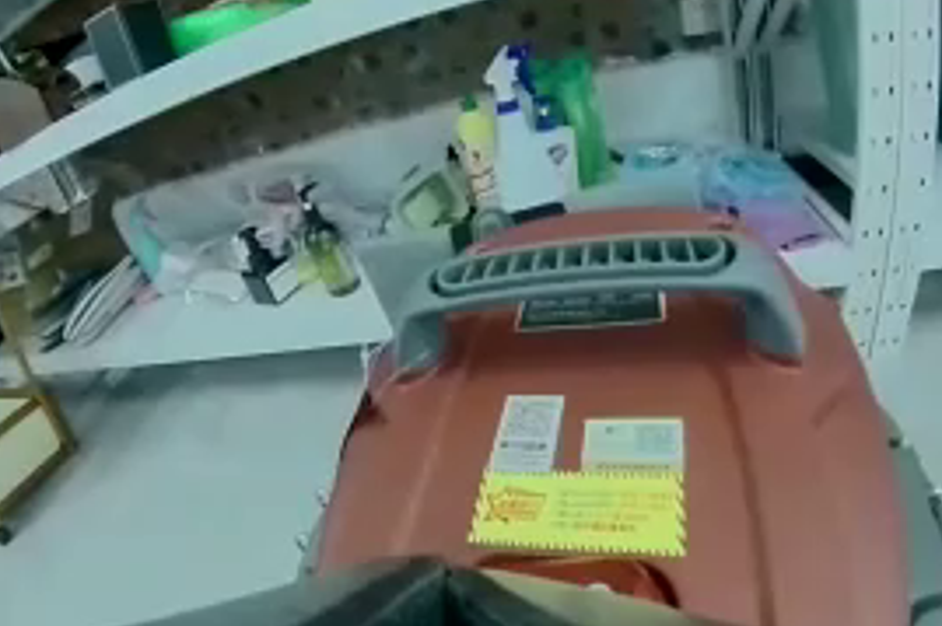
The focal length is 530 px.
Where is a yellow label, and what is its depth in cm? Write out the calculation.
Pixel: (555, 512)
Edges: (474, 514), (684, 514)
Apparent span = 684 - 474 = 210 px
Actual span ~ 6.3 cm
Depth = focal length * actual span / apparent span = 530 * 6.3 / 210 = 15.9 cm
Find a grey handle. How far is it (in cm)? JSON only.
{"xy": [656, 257], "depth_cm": 17.0}
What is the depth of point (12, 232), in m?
1.148
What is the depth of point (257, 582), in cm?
67.2
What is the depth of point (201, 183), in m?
1.453
